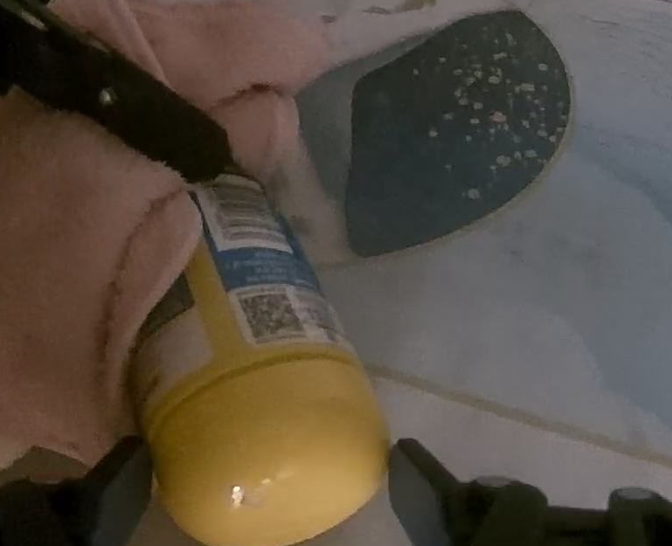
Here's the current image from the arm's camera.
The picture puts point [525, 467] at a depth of 19.0 centimeters.
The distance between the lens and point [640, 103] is 28.6 centimeters.
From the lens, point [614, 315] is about 21.9 centimeters away.
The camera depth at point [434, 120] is 29.1 centimeters.
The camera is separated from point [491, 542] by 7.8 centimeters.
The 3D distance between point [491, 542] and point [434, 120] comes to 23.9 centimeters.
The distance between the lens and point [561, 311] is 22.3 centimeters.
